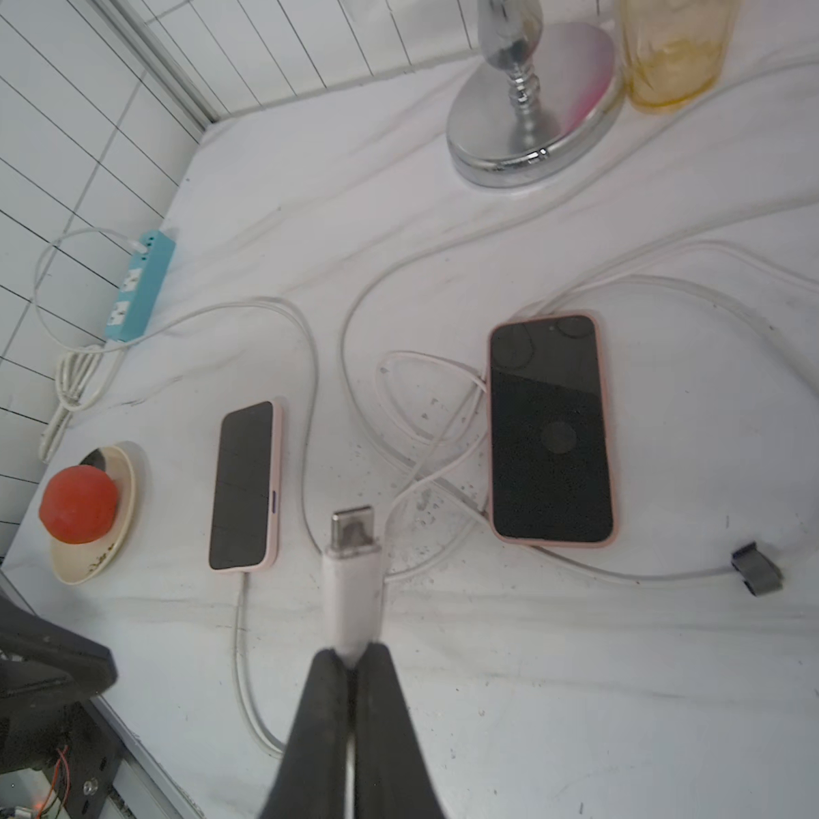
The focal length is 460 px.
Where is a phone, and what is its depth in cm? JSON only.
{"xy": [548, 396], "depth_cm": 31.2}
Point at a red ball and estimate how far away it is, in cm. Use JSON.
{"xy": [79, 501], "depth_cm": 49.4}
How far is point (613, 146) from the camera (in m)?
0.364
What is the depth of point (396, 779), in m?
0.062
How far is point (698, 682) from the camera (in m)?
0.237
